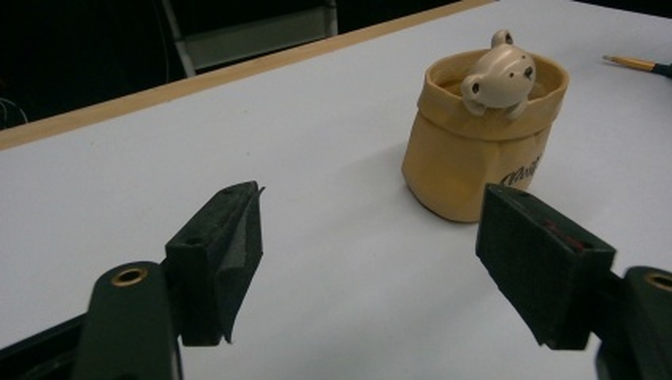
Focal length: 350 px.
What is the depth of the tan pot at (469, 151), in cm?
19.4
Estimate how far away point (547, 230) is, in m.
0.074
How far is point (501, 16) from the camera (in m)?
0.491
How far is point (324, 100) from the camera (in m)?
0.339
